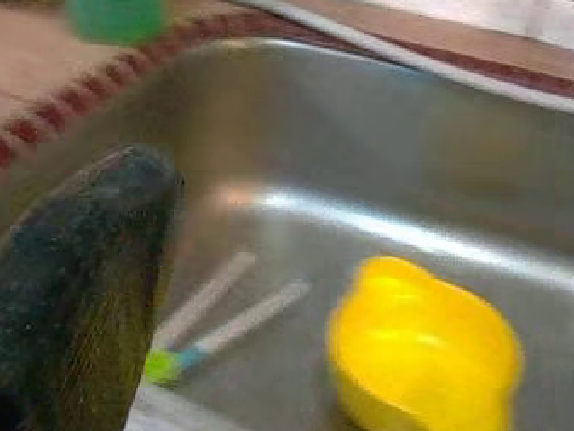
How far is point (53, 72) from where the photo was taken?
39.9 cm

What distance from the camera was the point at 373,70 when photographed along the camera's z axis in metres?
0.47

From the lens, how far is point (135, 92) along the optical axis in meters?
0.42

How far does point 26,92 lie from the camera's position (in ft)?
1.24

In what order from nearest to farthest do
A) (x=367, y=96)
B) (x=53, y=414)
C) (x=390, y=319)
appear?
1. (x=53, y=414)
2. (x=390, y=319)
3. (x=367, y=96)

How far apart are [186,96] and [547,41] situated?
0.915ft

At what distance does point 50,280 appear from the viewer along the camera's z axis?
0.220 ft

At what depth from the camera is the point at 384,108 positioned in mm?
484

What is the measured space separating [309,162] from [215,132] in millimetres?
77

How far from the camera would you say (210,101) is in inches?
19.17

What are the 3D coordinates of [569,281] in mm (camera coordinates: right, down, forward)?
(207, 49, 493)

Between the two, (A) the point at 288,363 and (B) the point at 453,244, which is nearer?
(A) the point at 288,363

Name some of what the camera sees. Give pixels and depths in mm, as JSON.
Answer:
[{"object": "yellow cup", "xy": [423, 356], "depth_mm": 401}]

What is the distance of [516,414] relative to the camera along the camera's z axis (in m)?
0.42

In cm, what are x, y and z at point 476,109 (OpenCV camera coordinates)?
(13.1, -7.3, 46.1)

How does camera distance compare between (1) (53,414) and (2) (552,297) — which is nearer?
(1) (53,414)

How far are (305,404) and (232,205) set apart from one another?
0.560ft
